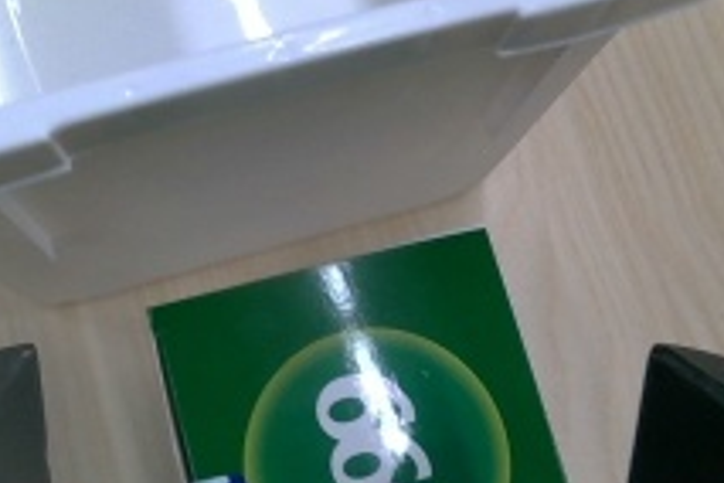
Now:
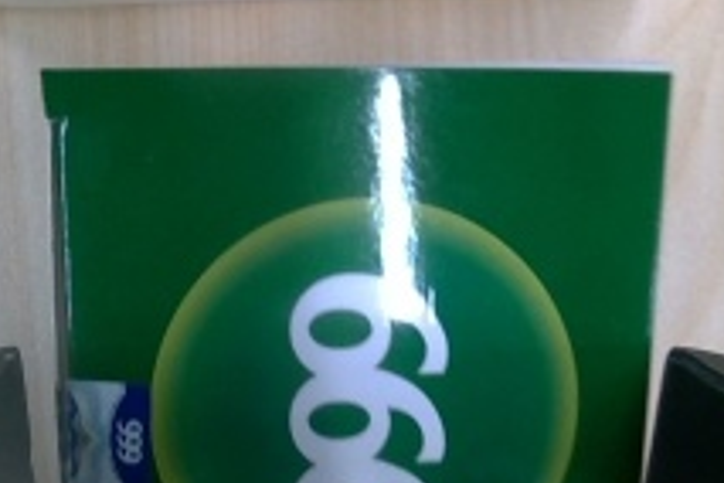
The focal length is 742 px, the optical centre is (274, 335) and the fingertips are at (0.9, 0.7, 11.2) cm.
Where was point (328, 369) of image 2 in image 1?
[347, 435]
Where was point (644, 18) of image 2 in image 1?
[493, 205]
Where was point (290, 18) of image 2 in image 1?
[263, 263]
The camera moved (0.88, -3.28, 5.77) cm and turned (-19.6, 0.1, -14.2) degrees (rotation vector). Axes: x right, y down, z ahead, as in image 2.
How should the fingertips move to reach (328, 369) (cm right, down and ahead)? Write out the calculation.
In image 1: (347, 435)
Lens distortion: small
Corrected for the turn = (347, 435) rotated by (19.6, -0.1, 14.2) degrees = (351, 196)
Disparity in y = 196 - 369 = -173 px
Pixels from centre = 196 - 335 = -139 px
Depth = (focal length * move down - pixels from centre * move ahead) / disparity = (742 * (-3.28) - (-139) * 5.77) / (-173) = (-2433.76 - (-802.03)) / (-173) = -1631.73 / (-173) = 9.4 cm
Right of the camera = (x - centre x) * depth / focal length = (328 - 274) * 9.4 / 742 = 0.7 cm
Down from the camera = (y - centre y) * depth / focal length = (369 - 335) * 9.4 / 742 = 0.4 cm
From the fingertips = (right, down, depth) - fingertips = (0.7, 0.4, 9.4) - (0.9, 0.7, 11.2) = (-0.2, -0.3, -1.8) cm
Between the fingers? yes
